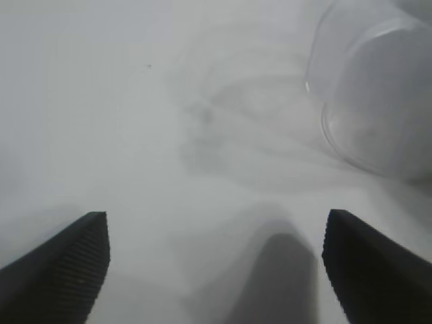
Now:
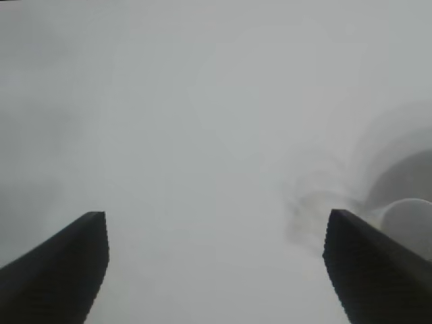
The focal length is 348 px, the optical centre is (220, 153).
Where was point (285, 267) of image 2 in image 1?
[237, 233]
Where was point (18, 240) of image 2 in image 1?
out of view
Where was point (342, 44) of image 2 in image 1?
out of view
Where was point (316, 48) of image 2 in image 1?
out of view
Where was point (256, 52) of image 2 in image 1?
out of view
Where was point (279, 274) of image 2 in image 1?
[224, 251]
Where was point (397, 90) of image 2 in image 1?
out of view
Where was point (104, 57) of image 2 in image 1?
out of view
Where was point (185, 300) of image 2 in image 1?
out of view
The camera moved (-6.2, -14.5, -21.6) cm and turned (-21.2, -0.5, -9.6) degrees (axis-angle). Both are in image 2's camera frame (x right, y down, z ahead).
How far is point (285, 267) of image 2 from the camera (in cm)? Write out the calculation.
Same point in image 1: (237, 233)
Lens distortion: small
With the camera's turn undone = (237, 233) rotated by (21.2, 0.5, 9.6) degrees = (237, 105)
Parallax in y = 105 - 267 = -162 px
Pixels from centre = 105 - 153 = -48 px
Depth = (focal length × move down - pixels from centre × move ahead) / parallax = (348 × (-14.5) - (-48) × (-21.6)) / (-162) = (-5046 - 1036.8) / (-162) = -6082.8 / (-162) = 37.5 cm
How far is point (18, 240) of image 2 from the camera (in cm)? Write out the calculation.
Same point in image 1: out of view, so can't triangulate
Depth by eye ≈ 38.5 cm
